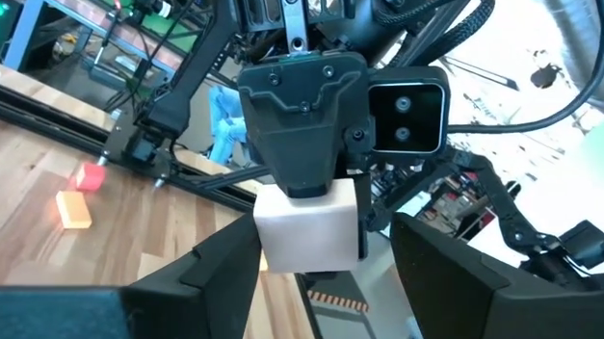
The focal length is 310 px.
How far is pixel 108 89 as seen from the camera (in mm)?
2257

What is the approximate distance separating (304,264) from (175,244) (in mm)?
485

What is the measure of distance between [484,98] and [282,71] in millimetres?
4447

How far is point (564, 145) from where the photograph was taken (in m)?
3.484

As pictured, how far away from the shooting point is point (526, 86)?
370.6 centimetres

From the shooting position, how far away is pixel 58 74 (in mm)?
2002

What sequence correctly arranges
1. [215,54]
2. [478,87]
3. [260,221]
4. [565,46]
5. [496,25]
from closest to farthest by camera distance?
[260,221] → [215,54] → [565,46] → [496,25] → [478,87]

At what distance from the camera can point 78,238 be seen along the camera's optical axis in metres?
0.428

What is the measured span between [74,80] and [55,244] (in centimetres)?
216.4

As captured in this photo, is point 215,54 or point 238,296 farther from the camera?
point 215,54

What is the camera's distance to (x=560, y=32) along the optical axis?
3106 mm

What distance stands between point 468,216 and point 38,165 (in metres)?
3.770

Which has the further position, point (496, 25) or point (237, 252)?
point (496, 25)

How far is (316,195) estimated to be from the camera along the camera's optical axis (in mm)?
106

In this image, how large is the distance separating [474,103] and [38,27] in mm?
4217

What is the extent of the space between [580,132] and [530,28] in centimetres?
128.8

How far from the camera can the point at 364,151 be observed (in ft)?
0.555

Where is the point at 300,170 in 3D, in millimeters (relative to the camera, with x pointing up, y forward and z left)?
(-1, 111, 1)

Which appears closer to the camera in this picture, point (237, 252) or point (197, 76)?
point (237, 252)

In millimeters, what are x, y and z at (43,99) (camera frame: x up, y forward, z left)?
(137, 610, 506)

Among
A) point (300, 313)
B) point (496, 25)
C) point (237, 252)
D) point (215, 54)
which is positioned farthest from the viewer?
point (496, 25)

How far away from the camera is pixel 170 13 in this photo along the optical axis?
1356 millimetres

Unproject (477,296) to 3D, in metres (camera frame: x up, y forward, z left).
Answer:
(-0.026, 0.064, -0.036)
